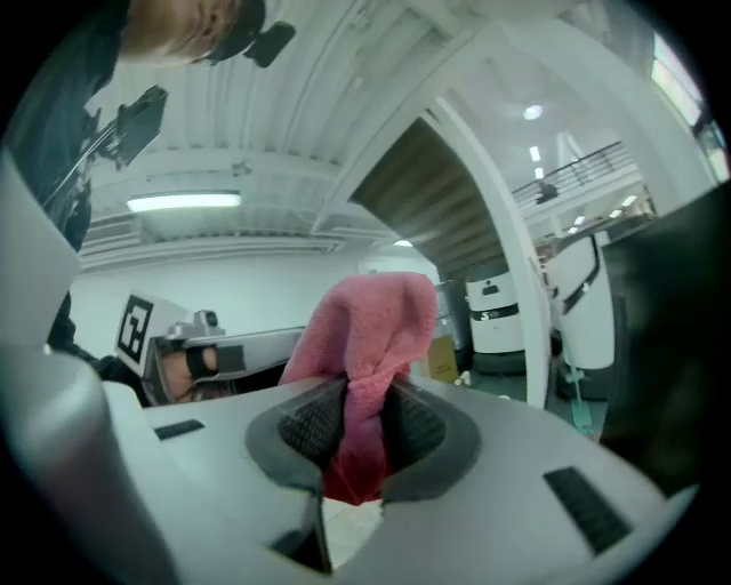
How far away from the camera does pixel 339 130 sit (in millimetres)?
1324

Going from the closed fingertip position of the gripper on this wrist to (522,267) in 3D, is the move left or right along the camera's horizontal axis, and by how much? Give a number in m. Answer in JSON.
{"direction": "right", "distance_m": 0.858}

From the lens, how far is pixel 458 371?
1.663 meters

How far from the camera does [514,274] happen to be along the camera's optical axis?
2.480ft

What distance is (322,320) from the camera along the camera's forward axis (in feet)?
0.327

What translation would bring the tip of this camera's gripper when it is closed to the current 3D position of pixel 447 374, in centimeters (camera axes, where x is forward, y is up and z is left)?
(151.4, -86.1, -91.0)

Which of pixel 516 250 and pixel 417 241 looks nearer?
pixel 516 250

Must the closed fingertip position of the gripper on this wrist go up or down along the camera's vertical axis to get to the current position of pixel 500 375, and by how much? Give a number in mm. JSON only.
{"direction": "down", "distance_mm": 768}

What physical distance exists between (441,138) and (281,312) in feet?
10.218

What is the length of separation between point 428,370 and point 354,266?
2558 mm

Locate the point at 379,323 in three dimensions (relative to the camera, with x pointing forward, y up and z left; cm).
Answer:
(9.5, -2.0, -1.0)

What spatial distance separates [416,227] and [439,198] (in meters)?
0.566

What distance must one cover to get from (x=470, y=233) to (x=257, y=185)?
282.6 cm

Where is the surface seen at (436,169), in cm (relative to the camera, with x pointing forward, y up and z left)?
(161.2, 132.3, -83.0)

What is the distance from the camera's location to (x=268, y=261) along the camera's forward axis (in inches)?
106.65

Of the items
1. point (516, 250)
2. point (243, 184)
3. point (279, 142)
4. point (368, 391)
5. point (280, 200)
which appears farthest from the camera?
point (280, 200)

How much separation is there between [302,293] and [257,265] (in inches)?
34.70

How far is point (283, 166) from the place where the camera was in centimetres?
142.0

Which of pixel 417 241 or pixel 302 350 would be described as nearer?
pixel 302 350

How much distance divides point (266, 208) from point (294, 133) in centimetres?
119.9

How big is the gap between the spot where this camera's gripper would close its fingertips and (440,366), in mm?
1880

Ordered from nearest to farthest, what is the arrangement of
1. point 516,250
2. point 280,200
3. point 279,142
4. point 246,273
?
point 516,250, point 279,142, point 280,200, point 246,273

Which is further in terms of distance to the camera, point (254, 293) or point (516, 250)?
point (254, 293)

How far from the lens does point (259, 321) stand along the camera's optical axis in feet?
7.912

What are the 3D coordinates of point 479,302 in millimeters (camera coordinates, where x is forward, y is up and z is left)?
(1519, -137, -1158)

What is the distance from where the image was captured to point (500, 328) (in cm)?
133.8

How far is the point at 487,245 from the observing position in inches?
85.00
